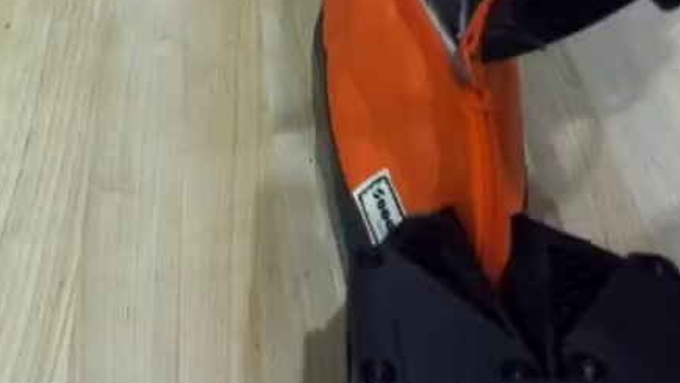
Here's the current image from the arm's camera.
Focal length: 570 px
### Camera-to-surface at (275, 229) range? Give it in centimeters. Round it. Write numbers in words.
twenty-eight centimetres

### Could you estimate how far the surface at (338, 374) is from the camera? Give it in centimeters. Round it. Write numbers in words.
twenty-four centimetres

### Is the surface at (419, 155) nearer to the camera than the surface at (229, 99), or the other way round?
the surface at (419, 155)

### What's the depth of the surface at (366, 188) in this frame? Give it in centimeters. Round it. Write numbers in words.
twenty-one centimetres

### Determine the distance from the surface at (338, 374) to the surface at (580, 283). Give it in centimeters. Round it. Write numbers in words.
twelve centimetres

